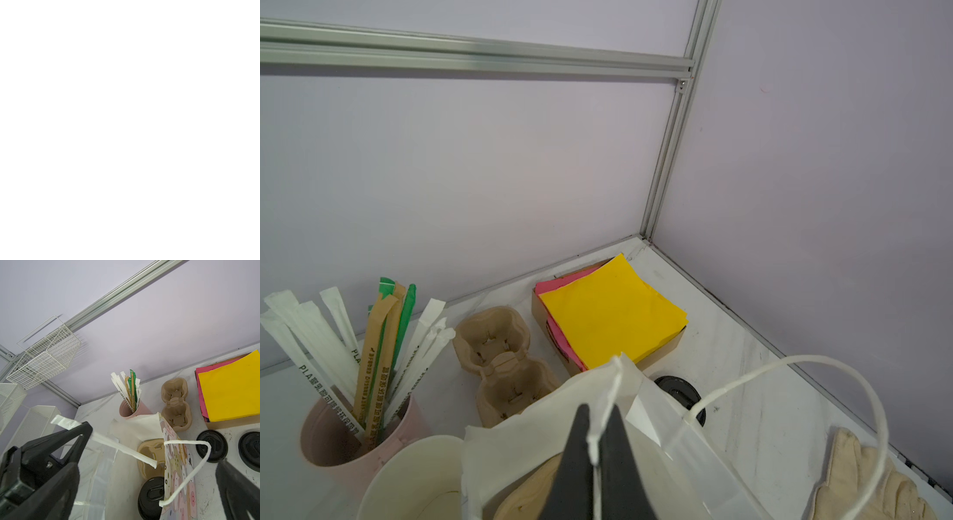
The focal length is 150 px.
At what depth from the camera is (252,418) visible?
37.2 centimetres

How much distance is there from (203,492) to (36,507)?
0.442m

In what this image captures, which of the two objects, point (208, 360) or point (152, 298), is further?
point (208, 360)

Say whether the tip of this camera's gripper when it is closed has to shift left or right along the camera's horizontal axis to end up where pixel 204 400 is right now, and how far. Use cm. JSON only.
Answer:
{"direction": "right", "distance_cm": 24.1}

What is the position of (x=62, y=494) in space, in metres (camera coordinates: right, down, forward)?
(-0.036, 0.053, 0.085)

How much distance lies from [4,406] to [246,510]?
715 millimetres

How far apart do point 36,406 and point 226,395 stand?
0.810 metres

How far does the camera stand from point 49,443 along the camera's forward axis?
19.4 cm

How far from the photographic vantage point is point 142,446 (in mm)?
390

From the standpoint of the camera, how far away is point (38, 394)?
0.846 metres

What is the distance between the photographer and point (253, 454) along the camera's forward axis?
1.080 ft

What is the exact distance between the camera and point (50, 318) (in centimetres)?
55.6

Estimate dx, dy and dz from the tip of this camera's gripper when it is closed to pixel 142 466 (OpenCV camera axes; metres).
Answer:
(0.025, 0.141, 0.297)

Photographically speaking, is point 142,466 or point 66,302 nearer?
point 142,466

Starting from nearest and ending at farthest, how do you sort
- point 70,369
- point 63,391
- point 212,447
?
point 212,447 < point 70,369 < point 63,391

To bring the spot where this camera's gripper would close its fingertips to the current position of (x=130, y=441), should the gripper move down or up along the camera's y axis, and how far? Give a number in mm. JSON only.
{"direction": "down", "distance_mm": 72}

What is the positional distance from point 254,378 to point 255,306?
24.0 centimetres

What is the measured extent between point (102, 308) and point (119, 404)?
0.423 meters

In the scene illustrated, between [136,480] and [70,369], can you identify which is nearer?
[136,480]

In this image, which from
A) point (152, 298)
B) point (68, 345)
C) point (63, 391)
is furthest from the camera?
point (63, 391)

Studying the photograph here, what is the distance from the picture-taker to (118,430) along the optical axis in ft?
1.105

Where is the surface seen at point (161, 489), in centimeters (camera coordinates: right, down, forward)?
(7.0, 20.4, 31.9)

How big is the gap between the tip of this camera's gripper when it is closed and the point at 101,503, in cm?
24.0

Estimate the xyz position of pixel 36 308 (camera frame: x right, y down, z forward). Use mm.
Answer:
(-339, -283, 573)

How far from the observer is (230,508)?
0.077m

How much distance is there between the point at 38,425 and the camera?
78.3 cm

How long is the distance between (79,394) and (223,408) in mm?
801
